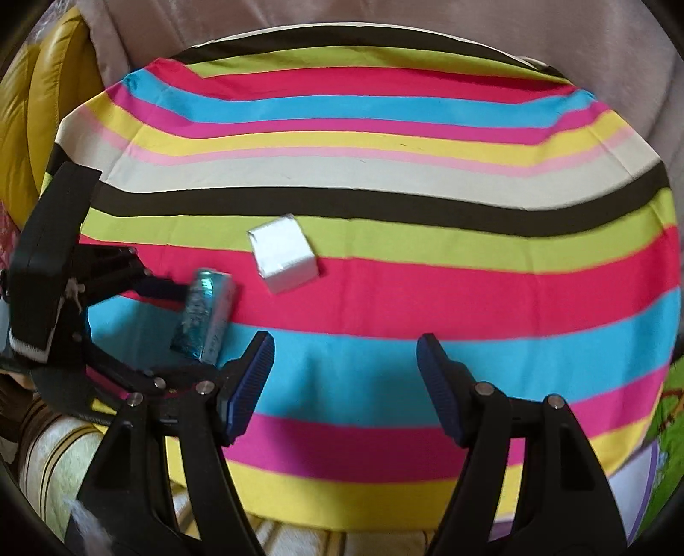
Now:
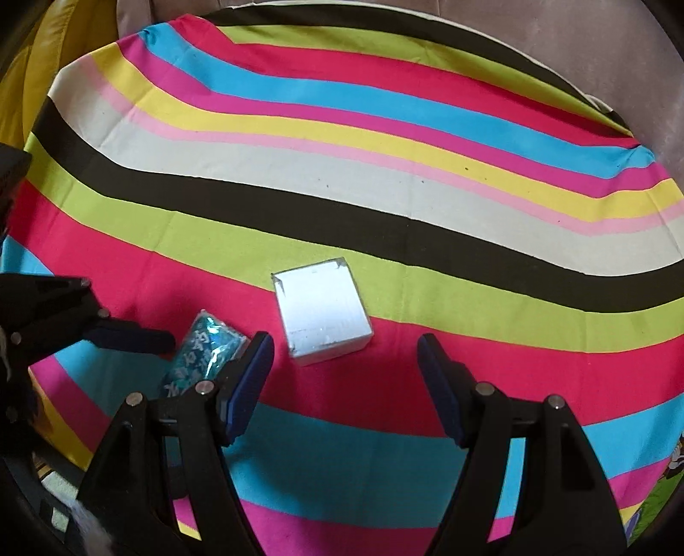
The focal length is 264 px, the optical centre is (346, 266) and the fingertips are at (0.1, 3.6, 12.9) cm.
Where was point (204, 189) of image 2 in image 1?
[197, 196]
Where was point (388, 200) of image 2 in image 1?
[335, 179]
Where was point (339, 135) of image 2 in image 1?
[296, 138]
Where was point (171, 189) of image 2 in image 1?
[172, 201]
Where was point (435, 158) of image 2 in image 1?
[374, 141]
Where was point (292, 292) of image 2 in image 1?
[259, 239]
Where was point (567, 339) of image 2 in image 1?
[511, 263]
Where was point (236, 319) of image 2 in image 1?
[227, 269]
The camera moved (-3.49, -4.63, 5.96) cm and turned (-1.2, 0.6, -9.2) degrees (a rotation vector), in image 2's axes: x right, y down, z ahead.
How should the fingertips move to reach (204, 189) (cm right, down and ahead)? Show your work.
Match in image 1: (197, 196)
Lens distortion: too large to triangulate
Depth: about 20.3 cm
Right of the camera: about -12.7 cm
Down from the camera: about -6.9 cm
Offset = (right, down, depth) - fingertips = (-12.7, -6.9, 20.3) - (0.1, 3.6, 12.9) = (-12.8, -10.5, 7.4) cm
Would the fingertips close on that exact spot? no
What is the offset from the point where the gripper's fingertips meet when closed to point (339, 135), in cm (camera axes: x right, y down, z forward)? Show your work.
Match in image 1: (296, 138)
Lens distortion: too large to triangulate
Depth: about 25.7 cm
Right of the camera: about -0.8 cm
Down from the camera: about -14.0 cm
Offset = (right, down, depth) - fingertips = (-0.8, -14.0, 25.7) - (0.1, 3.6, 12.9) = (-0.9, -17.6, 12.8) cm
Would the fingertips close on that exact spot? no
